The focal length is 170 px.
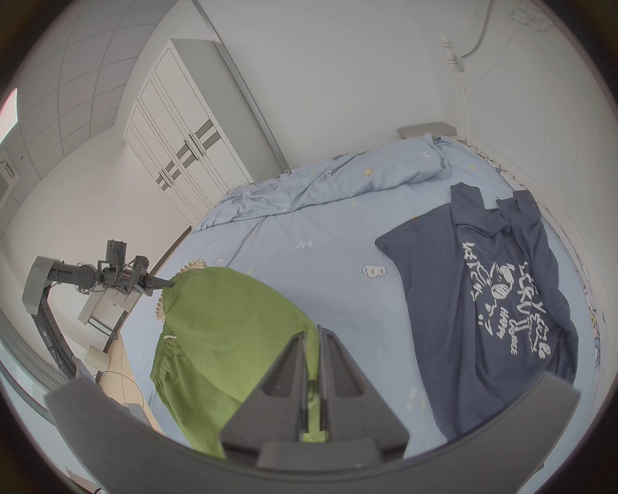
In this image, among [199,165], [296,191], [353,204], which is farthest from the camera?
[199,165]

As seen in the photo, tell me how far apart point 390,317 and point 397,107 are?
153.9 centimetres

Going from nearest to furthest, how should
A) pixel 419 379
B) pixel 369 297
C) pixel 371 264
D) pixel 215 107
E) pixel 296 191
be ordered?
pixel 419 379 → pixel 369 297 → pixel 371 264 → pixel 296 191 → pixel 215 107

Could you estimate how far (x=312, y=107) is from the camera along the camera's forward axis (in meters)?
1.190

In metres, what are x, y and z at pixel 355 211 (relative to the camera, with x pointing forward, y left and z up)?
(0.523, -0.154, 0.118)

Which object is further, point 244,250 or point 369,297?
point 244,250

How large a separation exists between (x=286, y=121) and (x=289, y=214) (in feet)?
4.076

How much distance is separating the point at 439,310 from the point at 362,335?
0.139 meters

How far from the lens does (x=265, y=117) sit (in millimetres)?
1342

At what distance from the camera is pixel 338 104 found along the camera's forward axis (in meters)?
1.114

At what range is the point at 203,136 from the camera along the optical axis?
43.37 inches

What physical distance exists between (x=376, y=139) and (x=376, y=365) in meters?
1.589

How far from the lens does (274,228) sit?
65.6cm

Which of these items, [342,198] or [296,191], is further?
[296,191]

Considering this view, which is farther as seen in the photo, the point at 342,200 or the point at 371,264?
the point at 342,200

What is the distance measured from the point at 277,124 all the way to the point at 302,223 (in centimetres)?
137.9

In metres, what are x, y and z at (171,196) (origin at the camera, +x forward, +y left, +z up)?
(1.814, 1.850, 0.684)

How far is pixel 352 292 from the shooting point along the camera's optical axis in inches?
13.06

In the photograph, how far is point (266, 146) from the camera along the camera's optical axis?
1.503 metres

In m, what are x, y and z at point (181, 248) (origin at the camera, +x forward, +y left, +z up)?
(1.057, 0.948, -0.010)

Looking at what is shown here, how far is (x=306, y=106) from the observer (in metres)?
1.194

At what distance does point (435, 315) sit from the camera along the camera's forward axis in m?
0.220

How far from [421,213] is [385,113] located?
4.038 feet
